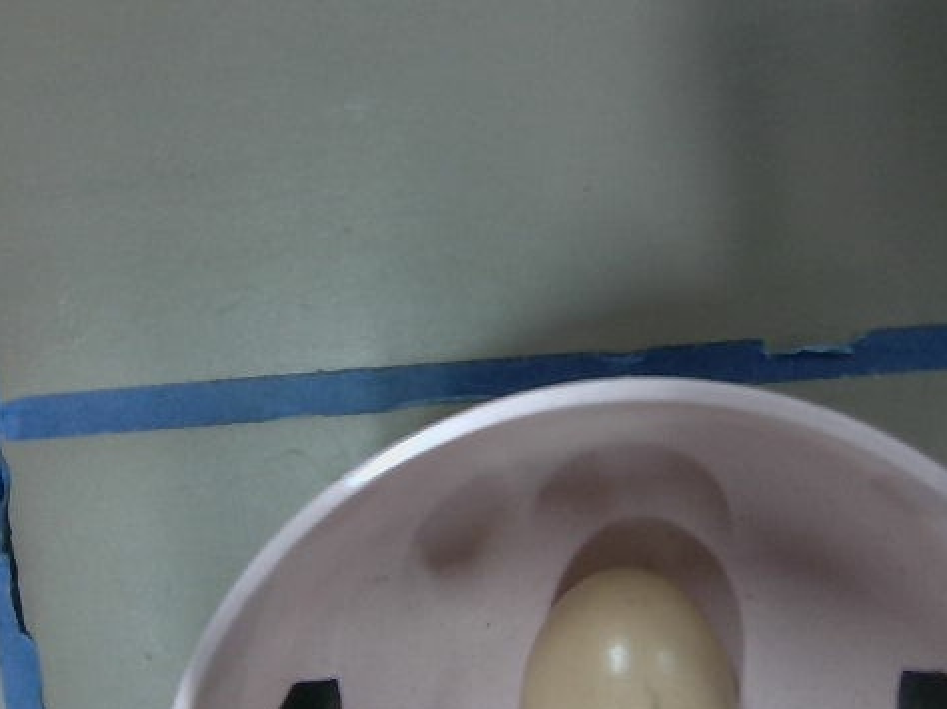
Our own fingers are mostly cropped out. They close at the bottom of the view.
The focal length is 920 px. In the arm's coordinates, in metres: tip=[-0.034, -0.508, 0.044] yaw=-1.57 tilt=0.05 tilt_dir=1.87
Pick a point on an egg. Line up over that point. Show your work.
Egg: pixel (630, 706)
Going straight down, the gripper lands at: (610, 668)
Gap right in the picture ≈ 0.004 m
Gap up in the picture ≈ -0.007 m
Picture right, in the arm's axes = (cos(yaw), sin(yaw)) = (cos(-1.57), sin(-1.57)) = (0.001, -1.000)
Picture up, in the arm's axes = (-sin(yaw), cos(yaw)) = (1.000, 0.001)
Move = gap right * picture right + gap up * picture up = 0.004 * (0.001, -1.000) + (-0.007) * (1.000, 0.001) = (-0.007, -0.004) m
Target = tip + move = (-0.034, -0.508) + (-0.007, -0.004) = (-0.041, -0.512) m
Length of the move = sqrt((-0.007)^2 + (-0.004)^2) = 0.008 m
Already lined up (within 0.02 m)? 0.008 < 0.02, so yes
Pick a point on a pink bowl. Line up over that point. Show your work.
Pink bowl: pixel (844, 566)
Going straight down, the gripper lands at: (610, 668)
Gap right in the picture ≈ 0.046 m
Gap up in the picture ≈ 0.016 m
Picture right, in the arm's axes = (cos(yaw), sin(yaw)) = (cos(-1.57), sin(-1.57)) = (0.001, -1.000)
Picture up, in the arm's axes = (-sin(yaw), cos(yaw)) = (1.000, 0.001)
Move = gap right * picture right + gap up * picture up = 0.046 * (0.001, -1.000) + 0.016 * (1.000, 0.001) = (0.016, -0.046) m
Target = tip + move = (-0.034, -0.508) + (0.016, -0.046) = (-0.018, -0.554) m
Length of the move = sqrt(0.016^2 + (-0.046)^2) = 0.049 m
Already lined up (within 0.02 m)? 0.049 >= 0.02, so no
